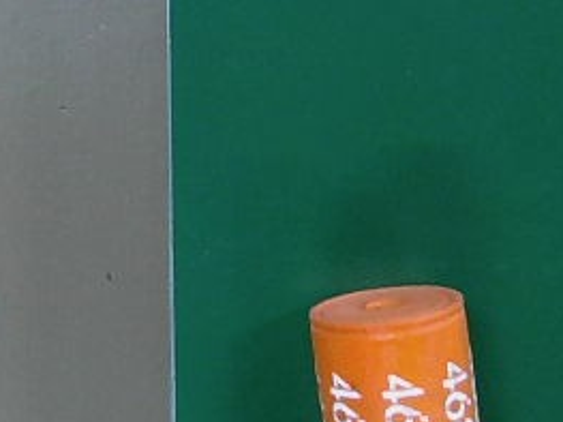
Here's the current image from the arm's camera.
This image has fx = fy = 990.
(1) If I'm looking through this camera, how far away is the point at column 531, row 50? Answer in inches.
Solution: roughly 12.0 in
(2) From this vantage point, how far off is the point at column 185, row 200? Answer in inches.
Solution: roughly 12.0 in
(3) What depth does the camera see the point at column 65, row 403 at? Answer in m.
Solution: roughly 0.388 m
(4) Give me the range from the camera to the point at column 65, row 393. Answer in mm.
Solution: roughly 387 mm
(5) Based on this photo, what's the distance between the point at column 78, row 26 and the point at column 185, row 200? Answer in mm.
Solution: roughly 106 mm
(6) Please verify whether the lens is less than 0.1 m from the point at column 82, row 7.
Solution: no
